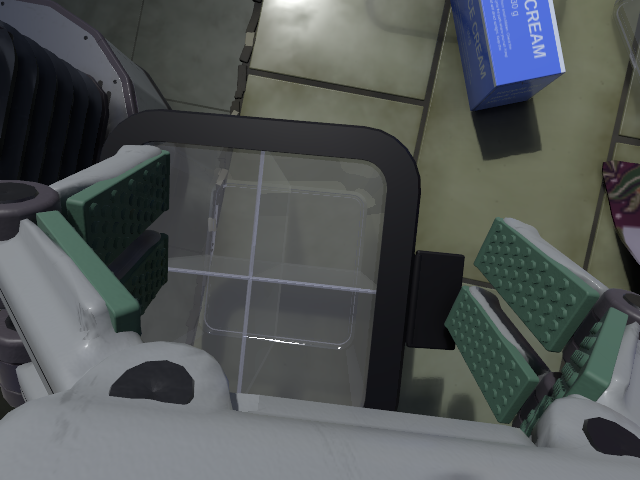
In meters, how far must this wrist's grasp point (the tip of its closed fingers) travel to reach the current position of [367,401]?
0.071

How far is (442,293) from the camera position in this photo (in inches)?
5.90

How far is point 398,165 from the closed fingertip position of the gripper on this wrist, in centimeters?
5.0

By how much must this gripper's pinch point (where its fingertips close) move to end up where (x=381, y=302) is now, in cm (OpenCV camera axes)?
(2.4, 2.3, 1.9)

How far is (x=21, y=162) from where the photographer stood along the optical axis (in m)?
0.556

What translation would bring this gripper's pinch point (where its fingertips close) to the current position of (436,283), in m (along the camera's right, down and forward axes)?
(0.048, 0.015, 0.020)

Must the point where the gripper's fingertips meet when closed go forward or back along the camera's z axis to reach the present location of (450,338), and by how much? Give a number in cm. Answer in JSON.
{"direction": "forward", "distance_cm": 2.2}

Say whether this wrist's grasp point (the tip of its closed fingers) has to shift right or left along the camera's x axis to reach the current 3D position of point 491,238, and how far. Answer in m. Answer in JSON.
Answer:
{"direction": "right", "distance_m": 0.059}

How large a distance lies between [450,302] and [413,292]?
1.7 cm

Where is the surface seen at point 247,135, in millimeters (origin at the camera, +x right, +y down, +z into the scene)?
(-31, -45, 151)

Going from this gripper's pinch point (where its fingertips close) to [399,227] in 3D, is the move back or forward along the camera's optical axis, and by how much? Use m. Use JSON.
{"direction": "forward", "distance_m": 0.018}

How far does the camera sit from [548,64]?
0.667 ft

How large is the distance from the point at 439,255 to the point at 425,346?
39 millimetres

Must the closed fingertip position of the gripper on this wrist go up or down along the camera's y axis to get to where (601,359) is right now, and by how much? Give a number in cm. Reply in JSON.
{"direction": "down", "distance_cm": 1.8}

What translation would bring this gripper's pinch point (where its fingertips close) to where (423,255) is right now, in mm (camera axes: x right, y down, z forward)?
(42, 3, 19)

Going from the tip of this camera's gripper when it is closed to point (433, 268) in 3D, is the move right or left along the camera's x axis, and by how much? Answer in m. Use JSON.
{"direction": "right", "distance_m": 0.046}

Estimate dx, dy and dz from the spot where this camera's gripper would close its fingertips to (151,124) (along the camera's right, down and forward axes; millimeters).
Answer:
(-76, -54, 24)

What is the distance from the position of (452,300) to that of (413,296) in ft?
0.058

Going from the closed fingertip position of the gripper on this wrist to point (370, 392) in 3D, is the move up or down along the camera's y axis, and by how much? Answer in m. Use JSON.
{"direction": "down", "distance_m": 0.062}

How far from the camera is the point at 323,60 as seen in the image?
0.253 m
